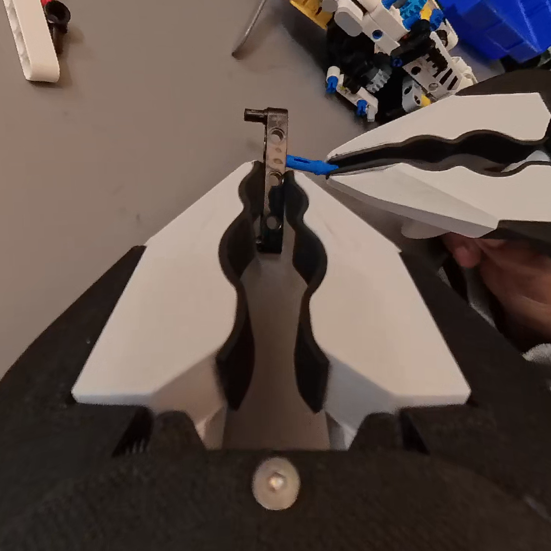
the black holed beam at x=274, y=145 depth estimate: 14.3 centimetres.
the spot at pixel x=525, y=246 range from camera: 19.1 centimetres.
the spot at pixel x=499, y=494 vs the spot at pixel x=312, y=204 nearer: The spot at pixel x=499, y=494.
the spot at pixel x=362, y=306 to the black holed beam at x=274, y=145 straight line: 8.4 centimetres.
the spot at pixel x=362, y=306 z-depth: 8.2 centimetres.
